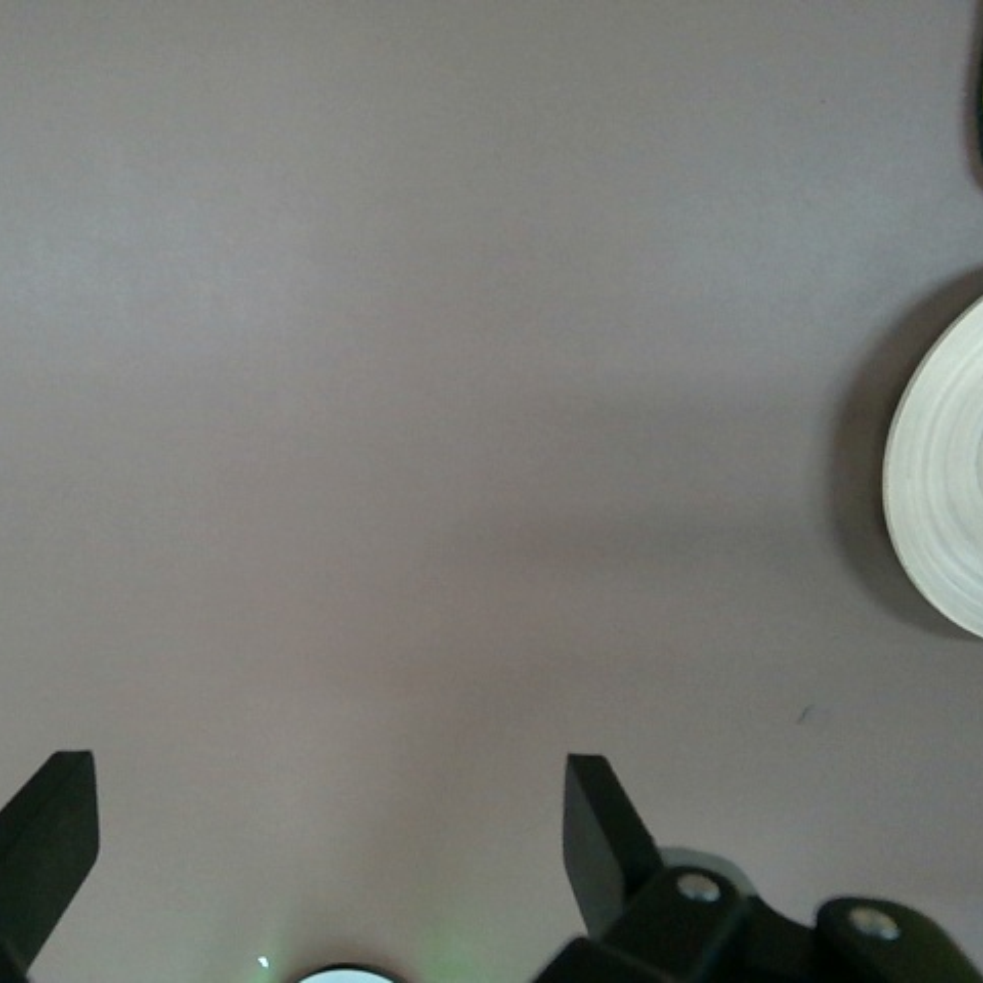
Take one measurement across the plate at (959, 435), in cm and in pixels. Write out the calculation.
Real size ≈ 22.7 cm
Opposite edges: (956, 320), (956, 623)
Apparent size = 623 − 320 = 303 px
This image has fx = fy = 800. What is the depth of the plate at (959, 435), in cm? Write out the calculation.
Depth = focal length × real size / apparent size = 800 × 22.7 / 303 = 59.9 cm
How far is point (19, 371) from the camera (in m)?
0.607
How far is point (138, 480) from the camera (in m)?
0.622
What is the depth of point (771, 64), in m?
0.551
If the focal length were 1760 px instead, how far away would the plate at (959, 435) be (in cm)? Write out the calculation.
Depth = focal length × real size / apparent size = 1760 × 22.7 / 303 = 131.9 cm
